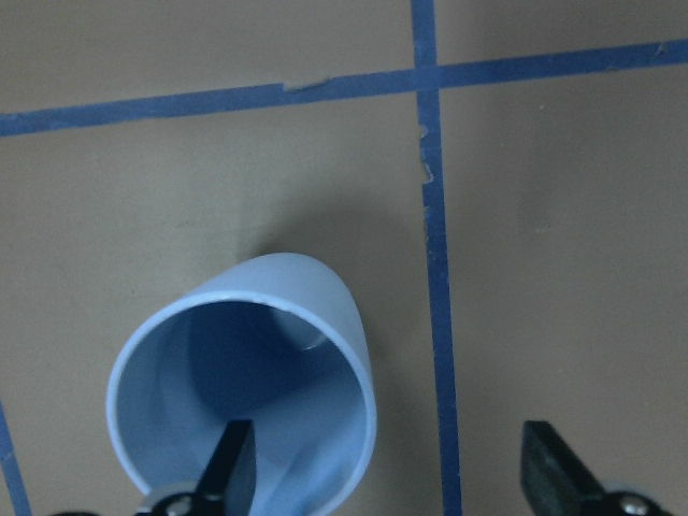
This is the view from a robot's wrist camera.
<question>Is point (362, 239) out past 5 inches from the camera? Write 1 for yes and 0 for no.</question>
<answer>1</answer>
<question>Report the depth value at point (310, 59). Measure in inches.</question>
<answer>8.6</answer>
<question>How far is point (440, 269) from where the picture was taken? Measure in inches.</question>
<answer>9.4</answer>
<question>Along the viewing direction, how far away is point (16, 226)? Measure in inches.</question>
<answer>9.5</answer>
<question>Depth reading at point (344, 212)? Measure in inches.</question>
<answer>9.2</answer>
<question>Checking: how far is point (572, 263) from my camera right now? Measure in inches.</question>
<answer>9.3</answer>
<question>Compute the depth of point (249, 324) in camera coordinates. Measure in inches.</question>
<answer>9.5</answer>
